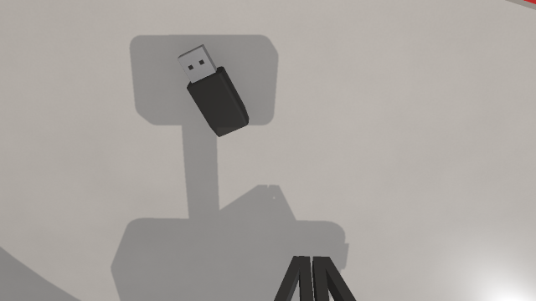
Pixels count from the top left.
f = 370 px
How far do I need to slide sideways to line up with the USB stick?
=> Left: 1.5 inches.
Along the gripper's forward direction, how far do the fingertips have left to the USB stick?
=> About 2.9 inches.
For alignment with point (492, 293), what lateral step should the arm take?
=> Right: 5.0 inches.
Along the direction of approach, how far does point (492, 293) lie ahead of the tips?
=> About 3.2 inches.
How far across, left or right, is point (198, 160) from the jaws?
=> Left: 2.0 inches.
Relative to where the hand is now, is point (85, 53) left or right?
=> Left.
